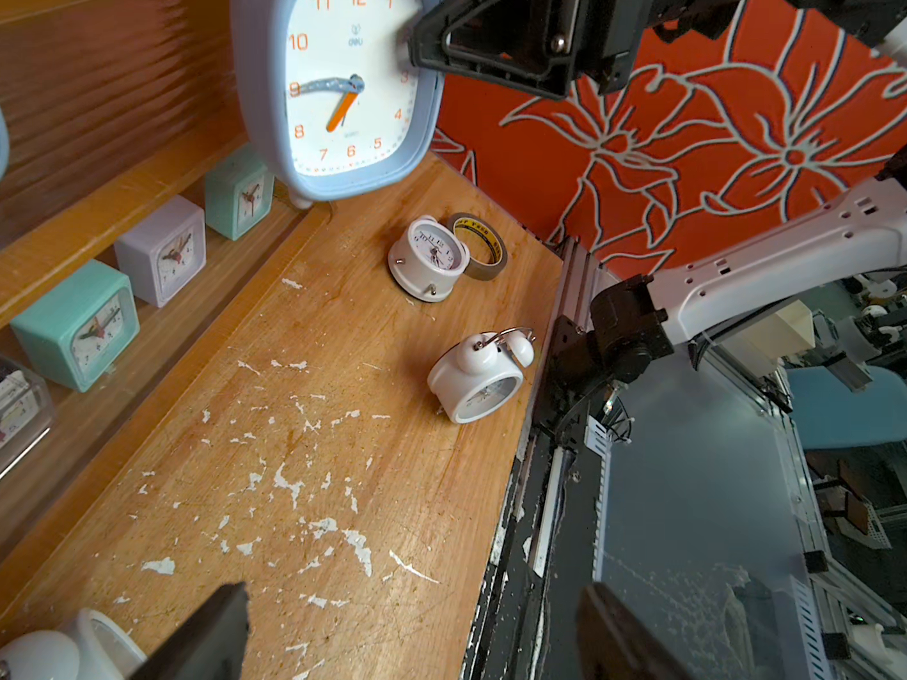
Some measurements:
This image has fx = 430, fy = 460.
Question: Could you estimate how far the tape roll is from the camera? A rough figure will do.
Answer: 58 cm

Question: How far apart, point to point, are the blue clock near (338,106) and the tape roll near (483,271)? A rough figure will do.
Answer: 38 cm

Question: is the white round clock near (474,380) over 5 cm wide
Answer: Yes

